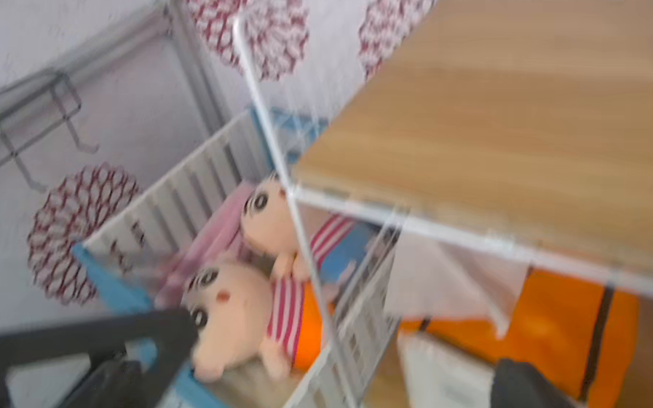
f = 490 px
[request] Depth of the surface at (180,200) from the viewer in inches? Just the number.
[reply] 26.6
[request] Assess if the surface at (531,124) is at a larger distance from the camera than the surface at (314,386). Write 1 for yes and 0 for no.
[reply] 0
[request] What's the z-distance of the surface at (471,37) from the camera in inches? Just the number.
[reply] 10.6
[request] So how far away from us is the surface at (167,153) in this picture in inches? Just the number.
[reply] 29.4
[request] Between the surface at (471,37) and the surface at (180,200), what's the distance in inches? Just the number.
[reply] 19.7
[request] Estimate the real-world distance between the surface at (314,386) and the surface at (123,224). Give it in inches. Just the number.
[reply] 11.3
[request] What is the distance between the camera and the surface at (123,224) in inches? Just the number.
[reply] 24.0
[request] what is distance of the surface at (377,35) to the camera
Give it in inches. Just the number.
[reply] 22.3
